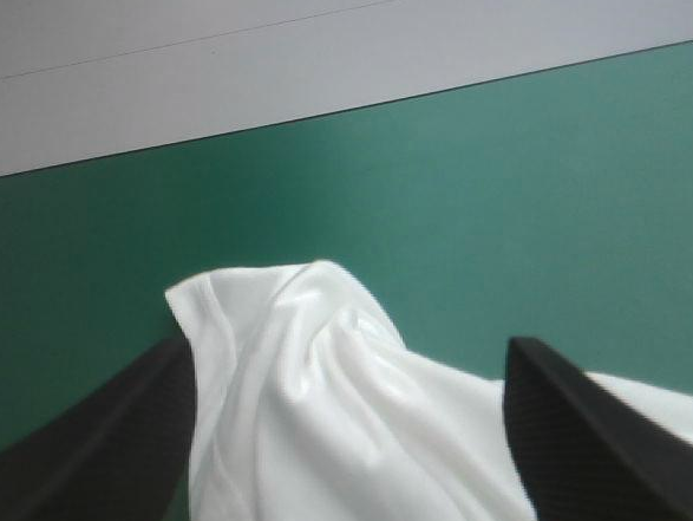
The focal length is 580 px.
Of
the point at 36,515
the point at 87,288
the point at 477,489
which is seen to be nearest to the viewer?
the point at 36,515

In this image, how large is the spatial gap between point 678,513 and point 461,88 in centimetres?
29.7

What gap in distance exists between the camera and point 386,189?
0.965 feet

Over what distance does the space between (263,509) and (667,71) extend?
0.978 feet

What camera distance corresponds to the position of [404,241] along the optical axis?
27.2 cm

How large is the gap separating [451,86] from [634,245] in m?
0.137

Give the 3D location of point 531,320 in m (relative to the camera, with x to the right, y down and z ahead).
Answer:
(0.075, 0.024, 0.238)

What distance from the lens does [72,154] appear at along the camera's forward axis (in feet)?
1.127

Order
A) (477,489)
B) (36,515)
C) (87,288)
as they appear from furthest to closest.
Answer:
1. (87,288)
2. (477,489)
3. (36,515)

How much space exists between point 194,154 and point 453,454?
0.218 metres

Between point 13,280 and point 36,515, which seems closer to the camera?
point 36,515

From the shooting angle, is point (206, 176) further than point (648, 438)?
Yes

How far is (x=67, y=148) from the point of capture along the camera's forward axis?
347 mm

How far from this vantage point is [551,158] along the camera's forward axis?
29.0 centimetres

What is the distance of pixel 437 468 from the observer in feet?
0.678

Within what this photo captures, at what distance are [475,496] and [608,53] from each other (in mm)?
256

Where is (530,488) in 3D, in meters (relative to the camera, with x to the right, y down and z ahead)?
(0.033, 0.041, 0.109)

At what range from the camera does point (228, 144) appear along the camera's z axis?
332mm

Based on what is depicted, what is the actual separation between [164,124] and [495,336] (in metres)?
0.230

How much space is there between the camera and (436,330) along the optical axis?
0.241 meters

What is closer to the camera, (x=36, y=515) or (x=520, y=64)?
(x=36, y=515)

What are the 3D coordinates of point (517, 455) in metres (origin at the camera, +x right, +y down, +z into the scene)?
(0.033, 0.037, 0.115)

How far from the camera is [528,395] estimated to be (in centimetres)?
10.7
